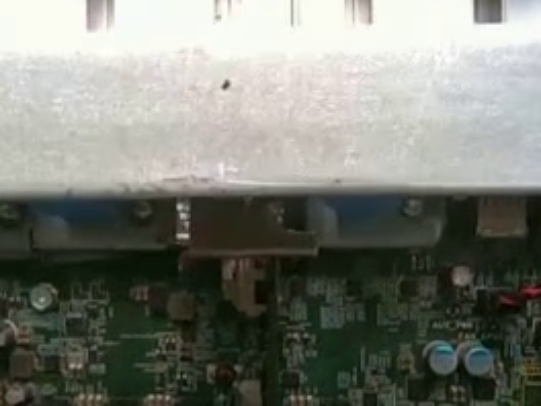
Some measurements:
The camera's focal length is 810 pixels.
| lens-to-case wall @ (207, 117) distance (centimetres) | 8.2 |
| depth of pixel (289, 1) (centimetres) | 25.6 |
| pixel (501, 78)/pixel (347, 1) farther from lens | pixel (347, 1) |
